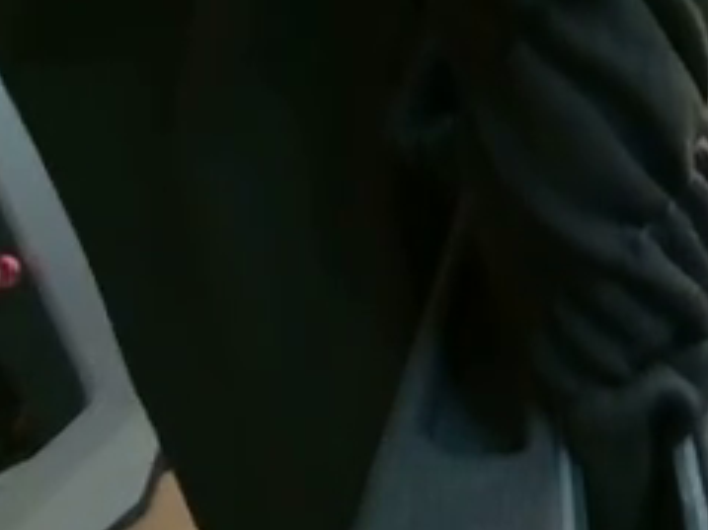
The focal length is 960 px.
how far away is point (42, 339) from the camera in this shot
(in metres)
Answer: Looks like 0.858 metres.
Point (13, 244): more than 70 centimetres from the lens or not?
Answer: yes
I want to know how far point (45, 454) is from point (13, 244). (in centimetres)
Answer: Close to 17.4 centimetres.
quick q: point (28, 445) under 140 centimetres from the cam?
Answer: yes
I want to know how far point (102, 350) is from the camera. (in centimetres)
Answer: The depth is 86.1 centimetres.
